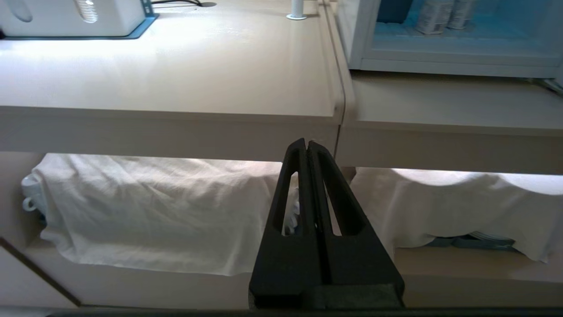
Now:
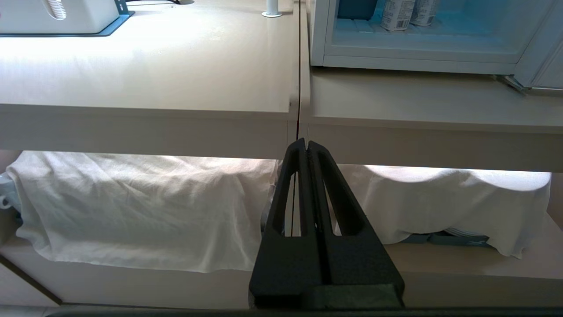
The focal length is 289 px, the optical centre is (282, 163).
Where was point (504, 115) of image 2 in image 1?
[549, 119]
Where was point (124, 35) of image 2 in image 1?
[153, 38]
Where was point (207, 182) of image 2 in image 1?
[234, 184]
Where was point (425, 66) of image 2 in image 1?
[463, 70]
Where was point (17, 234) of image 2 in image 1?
[41, 236]
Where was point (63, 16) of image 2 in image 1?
[93, 19]
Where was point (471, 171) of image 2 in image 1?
[500, 175]
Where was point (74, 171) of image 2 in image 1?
[99, 173]
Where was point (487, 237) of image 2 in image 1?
[513, 241]
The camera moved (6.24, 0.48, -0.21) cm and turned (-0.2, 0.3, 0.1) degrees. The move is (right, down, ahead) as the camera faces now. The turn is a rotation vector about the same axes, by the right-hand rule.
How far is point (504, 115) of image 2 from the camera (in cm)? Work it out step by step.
Match in image 1: (549, 119)
Lens distortion: small
With the camera's turn undone = (549, 119) rotated by (0.2, -0.3, -0.1) degrees = (546, 118)
Shift in x = 546 - 504 = 42 px
Pixels from centre = 546 - 282 = 264 px
Depth = (focal length * move right - pixels from centre * move ahead) / shift = (289 * 6.24 - 264 * (-0.21)) / 42 = (1803.36 - (-55.44)) / 42 = 1858.8 / 42 = 44.3 cm
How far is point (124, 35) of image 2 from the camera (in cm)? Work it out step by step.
Match in image 1: (153, 38)
Lens distortion: small
With the camera's turn undone = (153, 38) rotated by (0.2, -0.3, -0.1) degrees = (151, 37)
Shift in x = 151 - 124 = 27 px
Pixels from centre = 151 - 282 = -131 px
Depth = (focal length * move right - pixels from centre * move ahead) / shift = (289 * 6.24 - (-131) * (-0.21)) / 27 = (1803.36 - 27.51) / 27 = 1775.85 / 27 = 65.8 cm
